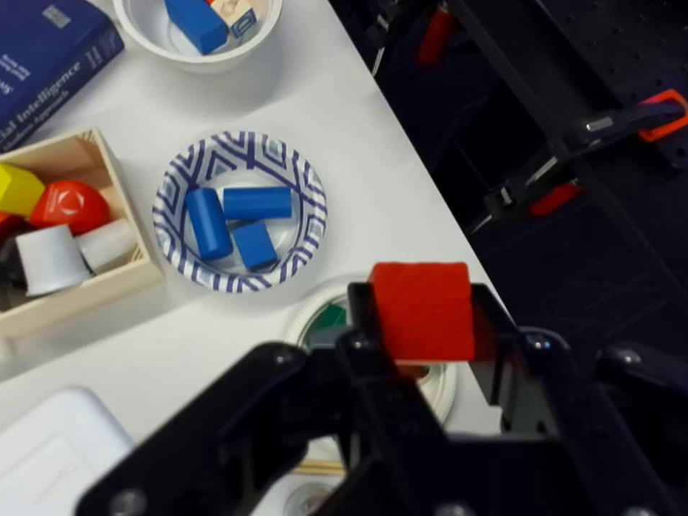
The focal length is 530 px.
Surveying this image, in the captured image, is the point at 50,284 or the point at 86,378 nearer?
the point at 50,284

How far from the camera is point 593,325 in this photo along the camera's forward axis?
4.365 ft

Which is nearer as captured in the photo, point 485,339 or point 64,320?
point 485,339

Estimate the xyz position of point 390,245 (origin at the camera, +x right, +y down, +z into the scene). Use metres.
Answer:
(0.044, -0.012, 0.504)

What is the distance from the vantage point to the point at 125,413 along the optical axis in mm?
429

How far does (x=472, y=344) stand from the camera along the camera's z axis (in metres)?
0.16

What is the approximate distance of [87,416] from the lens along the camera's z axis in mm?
314

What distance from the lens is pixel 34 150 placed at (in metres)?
0.42

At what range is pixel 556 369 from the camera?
11.3cm

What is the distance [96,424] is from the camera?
0.31 metres

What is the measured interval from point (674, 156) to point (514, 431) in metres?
0.33

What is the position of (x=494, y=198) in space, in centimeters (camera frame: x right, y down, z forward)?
(12.5, -4.9, 44.6)

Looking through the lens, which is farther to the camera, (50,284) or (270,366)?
(50,284)

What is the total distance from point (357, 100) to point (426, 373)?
11.15 inches

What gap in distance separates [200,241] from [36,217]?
0.13 meters

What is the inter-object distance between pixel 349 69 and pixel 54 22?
0.934 feet

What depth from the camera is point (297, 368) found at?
0.382 ft
